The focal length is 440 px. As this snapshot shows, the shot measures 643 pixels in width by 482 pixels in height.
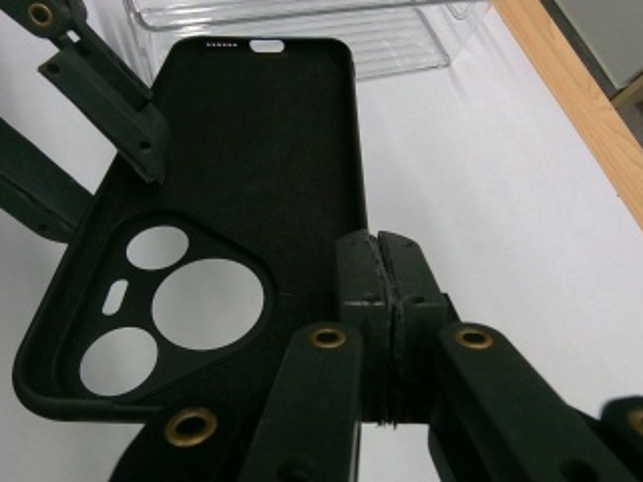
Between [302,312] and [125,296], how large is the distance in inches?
1.57

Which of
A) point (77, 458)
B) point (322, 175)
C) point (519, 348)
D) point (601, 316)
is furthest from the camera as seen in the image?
point (601, 316)

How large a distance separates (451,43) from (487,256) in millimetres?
202

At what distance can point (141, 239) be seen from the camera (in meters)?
0.11

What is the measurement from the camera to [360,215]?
0.11 metres

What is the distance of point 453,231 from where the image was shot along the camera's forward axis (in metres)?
0.32

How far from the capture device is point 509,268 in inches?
12.44

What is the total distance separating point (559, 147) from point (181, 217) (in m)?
0.36

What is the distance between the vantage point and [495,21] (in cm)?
41.9

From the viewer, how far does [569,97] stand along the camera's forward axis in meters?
0.43

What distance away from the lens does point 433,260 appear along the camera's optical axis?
11.99 inches

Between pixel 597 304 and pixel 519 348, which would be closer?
pixel 519 348

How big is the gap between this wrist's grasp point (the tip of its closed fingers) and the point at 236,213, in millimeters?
38

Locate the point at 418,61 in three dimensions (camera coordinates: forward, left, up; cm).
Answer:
(37.1, -8.4, 15.4)

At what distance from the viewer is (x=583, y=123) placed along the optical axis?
42.2cm

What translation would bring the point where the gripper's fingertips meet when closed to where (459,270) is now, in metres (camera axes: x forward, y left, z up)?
(0.194, -0.085, -0.014)

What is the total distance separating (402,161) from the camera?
0.33m

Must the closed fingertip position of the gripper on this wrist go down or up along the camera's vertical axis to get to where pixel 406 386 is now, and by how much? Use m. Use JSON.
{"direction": "down", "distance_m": 0.019}

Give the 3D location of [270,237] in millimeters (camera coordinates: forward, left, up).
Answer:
(111, 13, 1)

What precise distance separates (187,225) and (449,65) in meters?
0.34

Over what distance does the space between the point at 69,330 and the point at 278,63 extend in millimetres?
124

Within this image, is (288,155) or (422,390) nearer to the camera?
(422,390)

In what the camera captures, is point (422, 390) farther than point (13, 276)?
No

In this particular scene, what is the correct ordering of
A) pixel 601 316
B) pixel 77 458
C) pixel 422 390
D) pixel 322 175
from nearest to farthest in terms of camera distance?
pixel 422 390, pixel 322 175, pixel 77 458, pixel 601 316

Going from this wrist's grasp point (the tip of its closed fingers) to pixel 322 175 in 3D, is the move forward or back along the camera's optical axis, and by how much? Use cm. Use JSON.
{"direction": "forward", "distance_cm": 1.8}

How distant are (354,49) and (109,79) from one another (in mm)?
275

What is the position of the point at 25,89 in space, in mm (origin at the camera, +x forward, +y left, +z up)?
(284, 190, 97)
